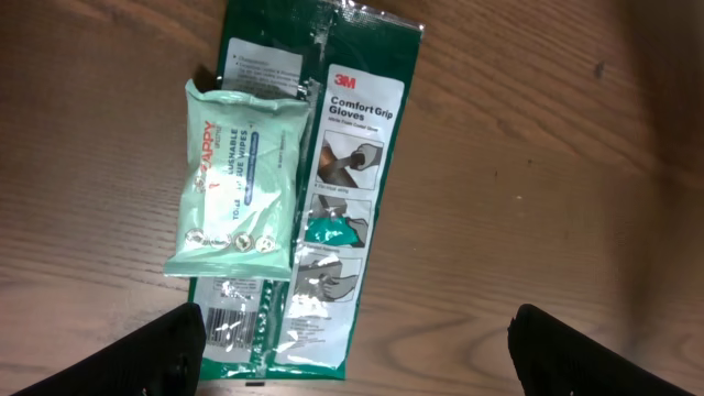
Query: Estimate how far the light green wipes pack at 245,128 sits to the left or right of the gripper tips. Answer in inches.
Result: 2.7 inches left
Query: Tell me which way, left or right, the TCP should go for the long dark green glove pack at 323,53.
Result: Left
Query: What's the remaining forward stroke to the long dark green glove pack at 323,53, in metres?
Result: About 0.198 metres
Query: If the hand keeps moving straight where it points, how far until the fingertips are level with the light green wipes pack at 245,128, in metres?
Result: About 0.150 metres
